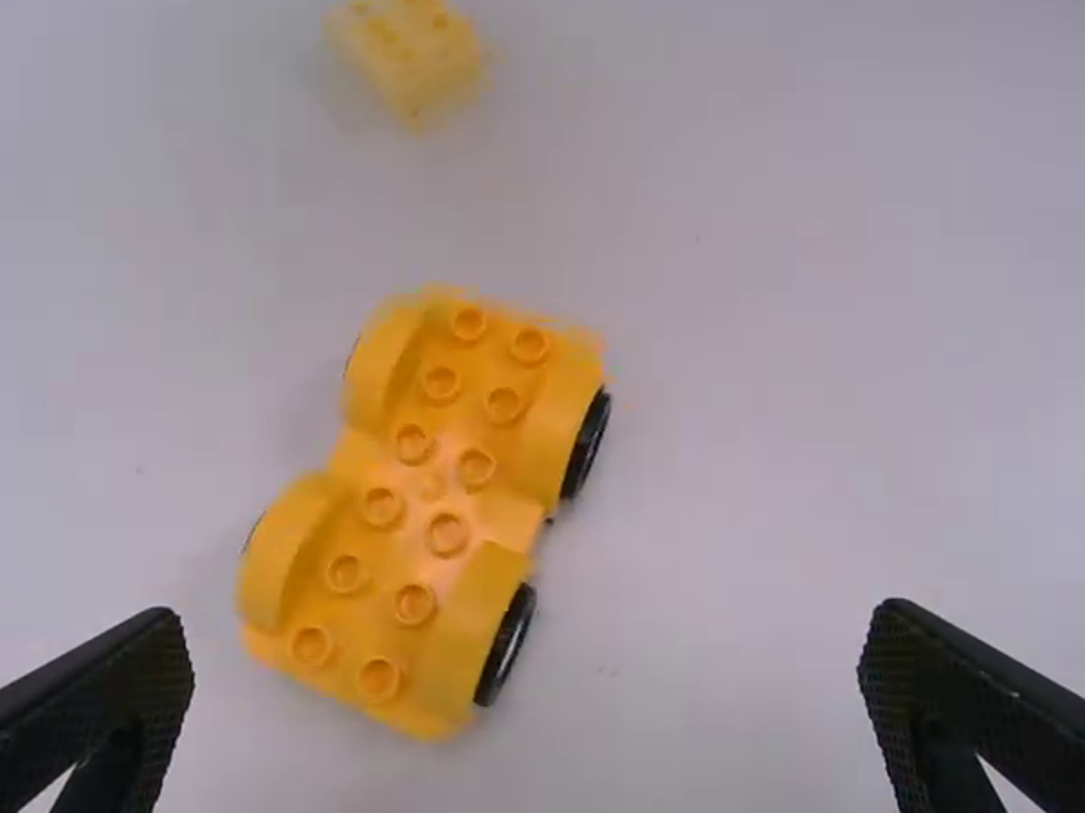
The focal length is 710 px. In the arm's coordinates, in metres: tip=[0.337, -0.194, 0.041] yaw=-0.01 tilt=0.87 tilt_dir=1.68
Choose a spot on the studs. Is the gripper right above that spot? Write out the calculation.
Studs: pixel (447, 534)
Spot straight below the gripper: (572, 662)
Error right in the image ~ -0.025 m
Error up in the image ~ 0.026 m
Image right, in the arm's axes = (cos(yaw), sin(yaw)) = (cos(-0.01), sin(-0.01)) = (1.000, -0.010)
Image up, in the arm's axes = (-sin(yaw), cos(yaw)) = (0.010, 1.000)
Move = error right * image right + error up * image up = -0.025 * (1.000, -0.010) + 0.026 * (0.010, 1.000) = (-0.025, 0.026) m
Target = tip + move = (0.337, -0.194) + (-0.025, 0.026) = (0.312, -0.168) m
Length of the move = sqrt((-0.025)**2 + 0.026**2) = 0.036 m
Lined up (within 0.02 m)? 0.036 >= 0.02, so no
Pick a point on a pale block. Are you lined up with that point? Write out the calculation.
Pale block: pixel (410, 49)
Spot straight below the gripper: (572, 662)
Error right in the image ~ -0.042 m
Error up in the image ~ 0.174 m
Image right, in the arm's axes = (cos(yaw), sin(yaw)) = (cos(-0.01), sin(-0.01)) = (1.000, -0.010)
Image up, in the arm's axes = (-sin(yaw), cos(yaw)) = (0.010, 1.000)
Move = error right * image right + error up * image up = -0.042 * (1.000, -0.010) + 0.174 * (0.010, 1.000) = (-0.040, 0.174) m
Target = tip + move = (0.337, -0.194) + (-0.040, 0.174) = (0.297, -0.020) m
Length of the move = sqrt((-0.040)**2 + 0.174**2) = 0.179 m
Lined up (within 0.02 m)? 0.179 >= 0.02, so no
